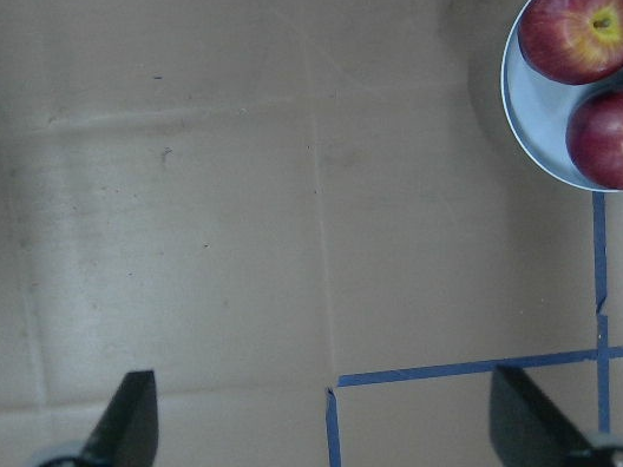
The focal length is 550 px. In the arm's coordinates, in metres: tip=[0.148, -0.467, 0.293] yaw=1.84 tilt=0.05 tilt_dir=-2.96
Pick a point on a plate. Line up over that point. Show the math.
Plate: at (540, 104)
Where the gripper would land: (294, 237)
Error right in the picture ≈ 0.199 m
Error up in the picture ≈ 0.107 m
Picture right, in the arm's axes = (cos(yaw), sin(yaw)) = (cos(1.84), sin(1.84)) = (-0.266, 0.964)
Picture up, in the arm's axes = (-sin(yaw), cos(yaw)) = (-0.964, -0.266)
Move = error right * picture right + error up * picture up = 0.199 * (-0.266, 0.964) + 0.107 * (-0.964, -0.266) = (-0.156, 0.163) m
Goal = tip + move = (0.148, -0.467) + (-0.156, 0.163) = (-0.008, -0.304) m
Length of the move = sqrt((-0.156)^2 + 0.163^2) = 0.226 m
Lined up to begin with (within 0.02 m)? 0.226 >= 0.02, so no
